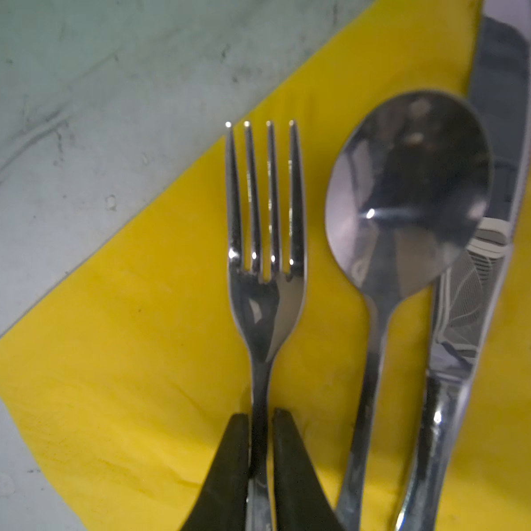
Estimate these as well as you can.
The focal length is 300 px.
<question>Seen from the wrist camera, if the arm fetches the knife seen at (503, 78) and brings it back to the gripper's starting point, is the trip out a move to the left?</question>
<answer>No</answer>
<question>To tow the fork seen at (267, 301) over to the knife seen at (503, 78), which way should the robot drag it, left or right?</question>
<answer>Right</answer>
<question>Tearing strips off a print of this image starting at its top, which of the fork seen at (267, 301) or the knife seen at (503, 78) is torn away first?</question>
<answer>The knife</answer>
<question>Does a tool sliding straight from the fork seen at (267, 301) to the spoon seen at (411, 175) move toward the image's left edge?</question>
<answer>No</answer>
